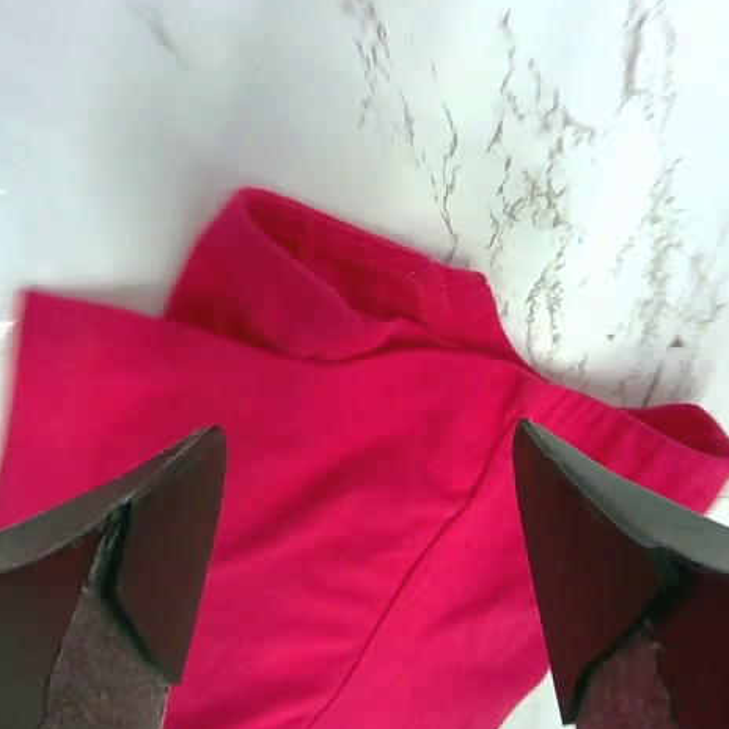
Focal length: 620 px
depth of the red cloth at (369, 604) Answer: About 25.3 centimeters.
